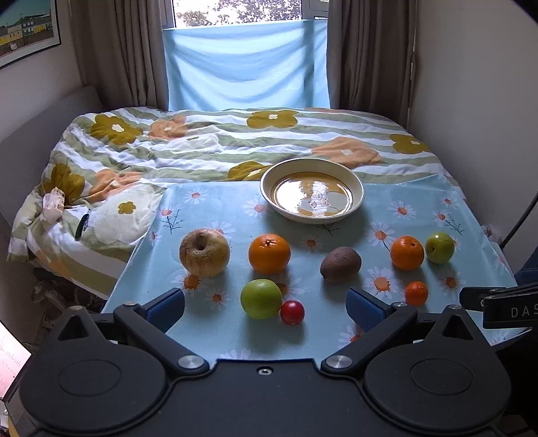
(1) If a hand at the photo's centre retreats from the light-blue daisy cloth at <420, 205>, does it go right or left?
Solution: left
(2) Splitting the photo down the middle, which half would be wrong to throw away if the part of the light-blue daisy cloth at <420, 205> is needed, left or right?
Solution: right
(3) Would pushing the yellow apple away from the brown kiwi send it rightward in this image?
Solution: no
